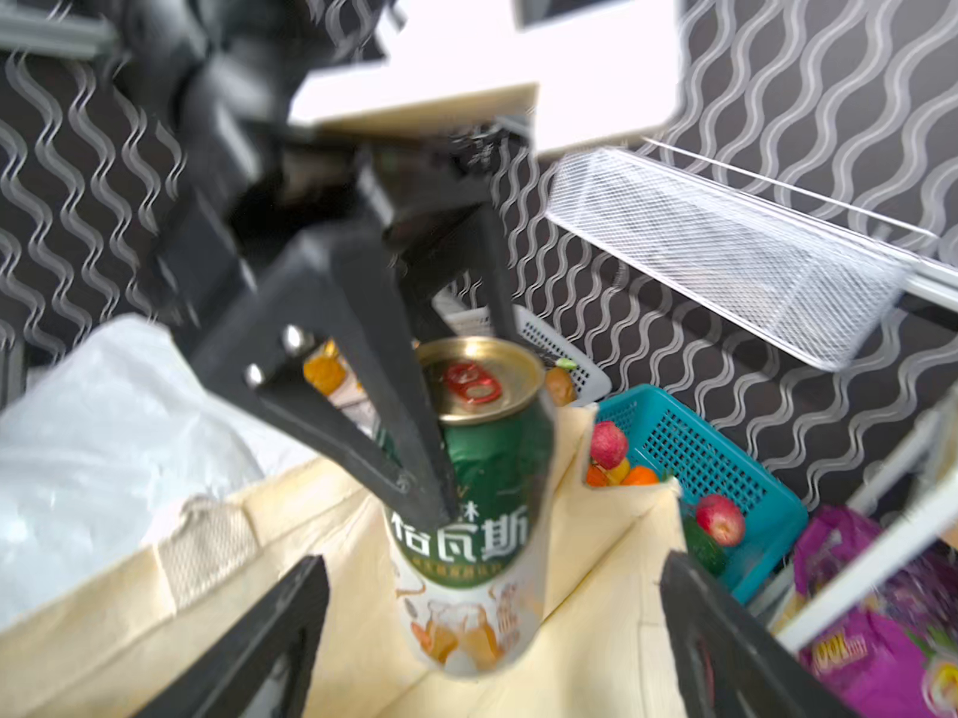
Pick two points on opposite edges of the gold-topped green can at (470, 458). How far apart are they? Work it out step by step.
Physical size ≈ 11.8 cm
Opposite edges: (457, 674), (478, 336)
Size in pixels = √((478 − 457)² + (674 − 336)²) = 339 px
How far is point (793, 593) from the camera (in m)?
0.351
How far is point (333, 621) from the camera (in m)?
0.248
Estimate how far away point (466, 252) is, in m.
0.160
